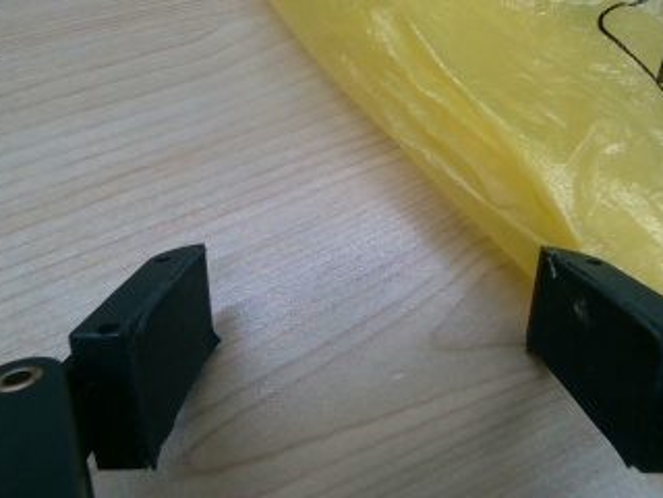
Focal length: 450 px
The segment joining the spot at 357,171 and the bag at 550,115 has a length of 2.2 in.
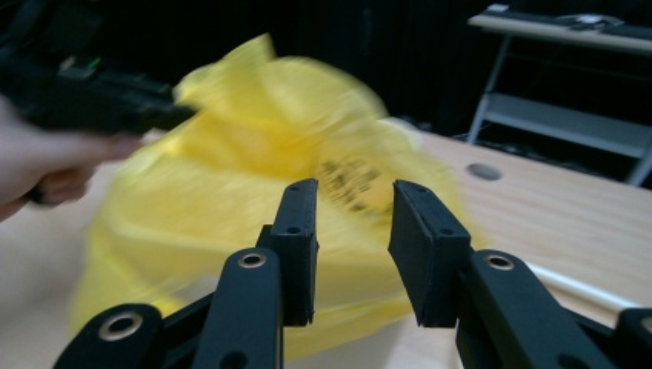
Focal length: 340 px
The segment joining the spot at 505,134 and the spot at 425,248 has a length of 87.0 in.
